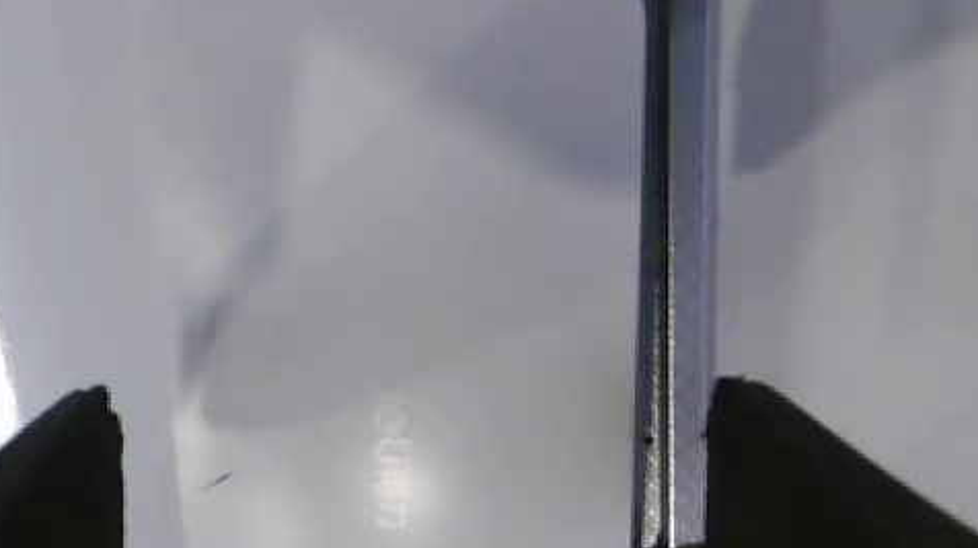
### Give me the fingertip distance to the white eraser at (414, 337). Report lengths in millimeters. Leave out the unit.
39

